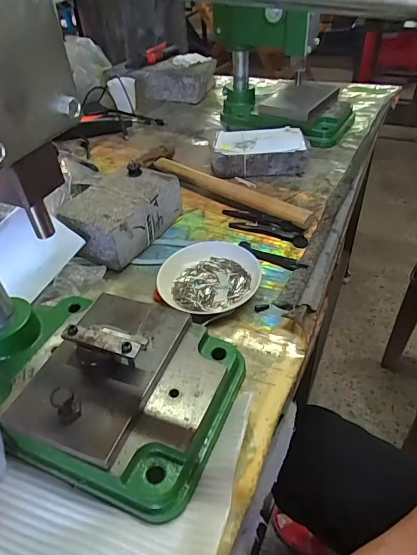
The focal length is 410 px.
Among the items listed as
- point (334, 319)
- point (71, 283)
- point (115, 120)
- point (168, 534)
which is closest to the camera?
point (168, 534)

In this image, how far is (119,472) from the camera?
298mm

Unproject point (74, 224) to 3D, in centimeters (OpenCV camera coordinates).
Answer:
(-16.2, -6.5, 49.5)

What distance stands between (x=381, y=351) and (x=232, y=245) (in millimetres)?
681

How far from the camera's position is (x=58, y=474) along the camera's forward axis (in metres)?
0.326

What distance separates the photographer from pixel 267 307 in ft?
1.477

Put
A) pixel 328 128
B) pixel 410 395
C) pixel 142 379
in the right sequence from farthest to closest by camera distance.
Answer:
pixel 410 395, pixel 328 128, pixel 142 379

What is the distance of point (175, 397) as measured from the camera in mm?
336

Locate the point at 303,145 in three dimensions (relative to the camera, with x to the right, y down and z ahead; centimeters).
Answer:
(14.5, -20.3, 62.8)

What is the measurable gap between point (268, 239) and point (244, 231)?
0.039 metres

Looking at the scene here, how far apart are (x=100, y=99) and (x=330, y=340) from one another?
78.7cm

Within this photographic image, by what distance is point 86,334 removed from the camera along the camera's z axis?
1.129ft

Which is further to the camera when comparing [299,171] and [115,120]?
[115,120]

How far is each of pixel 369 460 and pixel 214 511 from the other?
24.7cm

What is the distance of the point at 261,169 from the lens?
25.38 inches

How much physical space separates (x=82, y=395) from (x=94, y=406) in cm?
1.5

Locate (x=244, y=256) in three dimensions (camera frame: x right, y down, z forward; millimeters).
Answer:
(43, -25, 495)

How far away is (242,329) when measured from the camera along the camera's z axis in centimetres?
42.9

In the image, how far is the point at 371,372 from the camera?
38.43 inches

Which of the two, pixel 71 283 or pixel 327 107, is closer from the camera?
pixel 71 283

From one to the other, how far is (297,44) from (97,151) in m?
0.380

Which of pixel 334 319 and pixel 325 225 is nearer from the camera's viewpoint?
pixel 325 225

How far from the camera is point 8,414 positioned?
0.321 meters
